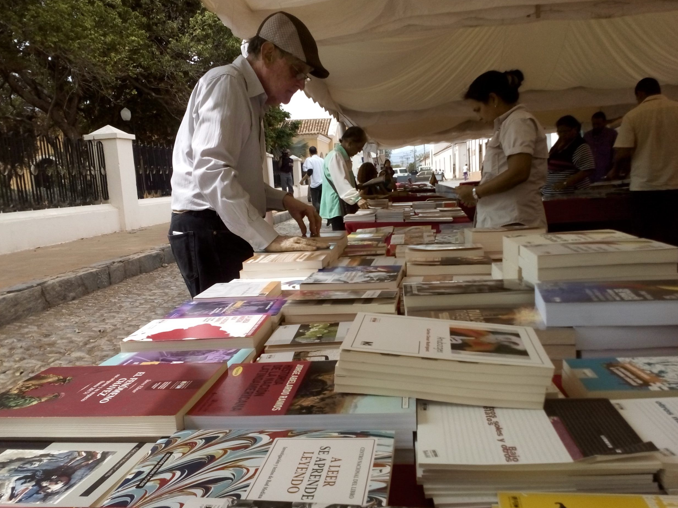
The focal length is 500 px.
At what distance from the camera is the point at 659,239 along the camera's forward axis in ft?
11.2

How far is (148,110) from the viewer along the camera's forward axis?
58.9 ft

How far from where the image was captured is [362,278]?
4.61 ft

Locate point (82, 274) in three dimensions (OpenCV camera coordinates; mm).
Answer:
(-2544, 199, 4984)

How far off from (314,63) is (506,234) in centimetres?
91

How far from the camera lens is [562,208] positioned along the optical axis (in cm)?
400

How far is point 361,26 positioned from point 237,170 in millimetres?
1588

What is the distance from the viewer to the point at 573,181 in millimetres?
4246

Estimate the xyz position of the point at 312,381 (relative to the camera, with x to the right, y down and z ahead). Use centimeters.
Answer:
(-4, 20, 80)

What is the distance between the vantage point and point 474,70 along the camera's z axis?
5454mm

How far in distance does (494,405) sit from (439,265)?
847mm

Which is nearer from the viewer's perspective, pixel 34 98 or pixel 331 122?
pixel 34 98

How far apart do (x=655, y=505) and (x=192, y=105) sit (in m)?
1.71

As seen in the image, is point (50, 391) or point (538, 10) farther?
point (538, 10)

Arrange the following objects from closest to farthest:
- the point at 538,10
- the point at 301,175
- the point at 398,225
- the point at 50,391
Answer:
the point at 50,391 < the point at 538,10 < the point at 398,225 < the point at 301,175

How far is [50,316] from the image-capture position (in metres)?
4.31

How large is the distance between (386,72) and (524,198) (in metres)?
3.09

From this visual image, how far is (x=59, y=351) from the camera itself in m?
3.34

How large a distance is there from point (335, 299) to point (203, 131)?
812 mm

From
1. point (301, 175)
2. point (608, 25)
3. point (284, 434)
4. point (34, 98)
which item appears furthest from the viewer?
point (301, 175)

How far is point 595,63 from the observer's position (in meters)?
5.16

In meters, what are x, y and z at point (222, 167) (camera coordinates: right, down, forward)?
(-0.38, -0.28, 1.62)

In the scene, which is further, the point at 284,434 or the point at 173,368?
the point at 173,368
